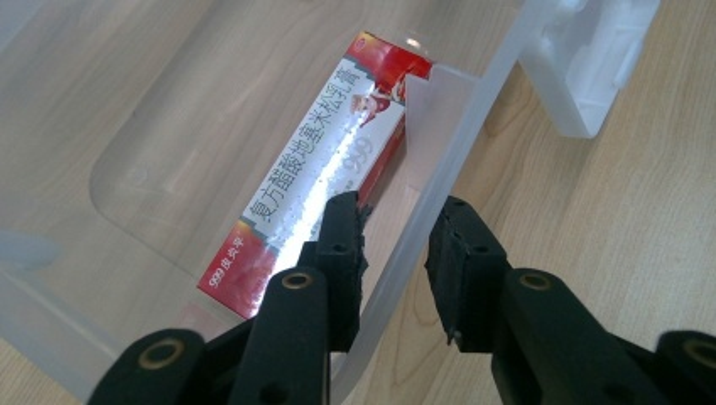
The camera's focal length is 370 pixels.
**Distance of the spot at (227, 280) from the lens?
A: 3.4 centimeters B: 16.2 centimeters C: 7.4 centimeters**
B

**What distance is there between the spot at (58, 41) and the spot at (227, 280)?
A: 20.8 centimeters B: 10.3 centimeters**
A

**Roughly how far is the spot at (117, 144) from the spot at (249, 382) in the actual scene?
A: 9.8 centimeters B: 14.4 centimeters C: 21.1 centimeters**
C

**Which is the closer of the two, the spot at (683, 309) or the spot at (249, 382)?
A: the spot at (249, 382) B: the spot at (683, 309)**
A

